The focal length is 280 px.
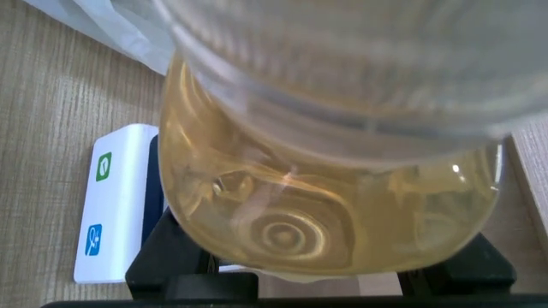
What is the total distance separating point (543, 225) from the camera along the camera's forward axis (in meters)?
0.210

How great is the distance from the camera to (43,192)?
16.6cm

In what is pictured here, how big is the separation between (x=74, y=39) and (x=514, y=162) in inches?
14.05

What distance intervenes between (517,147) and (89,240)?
1.055ft

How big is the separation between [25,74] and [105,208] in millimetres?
101

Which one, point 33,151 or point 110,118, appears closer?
point 33,151

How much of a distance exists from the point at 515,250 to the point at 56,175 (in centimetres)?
33.7

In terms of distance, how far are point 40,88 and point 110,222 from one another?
0.102 m

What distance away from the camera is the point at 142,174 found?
161mm

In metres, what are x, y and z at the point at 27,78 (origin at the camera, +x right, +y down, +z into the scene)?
(-0.154, -0.047, 0.175)

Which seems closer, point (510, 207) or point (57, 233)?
point (57, 233)

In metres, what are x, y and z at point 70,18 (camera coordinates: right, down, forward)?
(-0.136, -0.091, 0.188)

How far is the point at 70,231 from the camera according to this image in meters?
0.171

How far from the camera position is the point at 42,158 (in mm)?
170

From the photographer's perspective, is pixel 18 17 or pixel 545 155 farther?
pixel 545 155

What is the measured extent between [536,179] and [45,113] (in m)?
0.359

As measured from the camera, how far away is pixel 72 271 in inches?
6.55

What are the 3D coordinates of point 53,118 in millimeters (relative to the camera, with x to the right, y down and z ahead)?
(-142, -22, 180)

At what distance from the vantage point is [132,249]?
0.147 meters

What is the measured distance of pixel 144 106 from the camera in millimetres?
233

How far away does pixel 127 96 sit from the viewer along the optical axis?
8.79 inches
